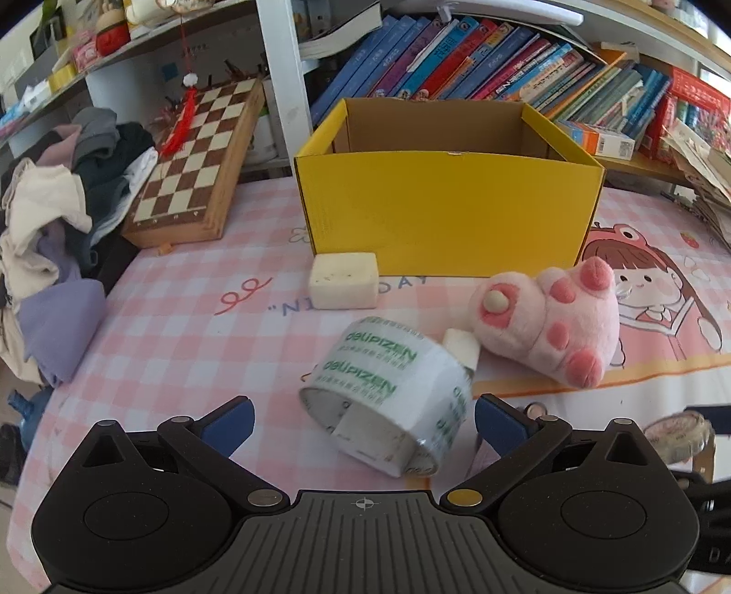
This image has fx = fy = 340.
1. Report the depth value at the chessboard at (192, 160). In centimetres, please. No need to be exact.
37 centimetres.
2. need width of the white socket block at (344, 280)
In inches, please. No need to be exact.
2 inches.
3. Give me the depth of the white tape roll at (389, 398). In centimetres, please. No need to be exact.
14 centimetres.
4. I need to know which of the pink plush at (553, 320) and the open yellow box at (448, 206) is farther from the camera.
The open yellow box.
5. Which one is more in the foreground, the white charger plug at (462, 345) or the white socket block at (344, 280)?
The white charger plug.
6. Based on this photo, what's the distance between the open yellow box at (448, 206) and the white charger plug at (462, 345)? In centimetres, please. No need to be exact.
11 centimetres.
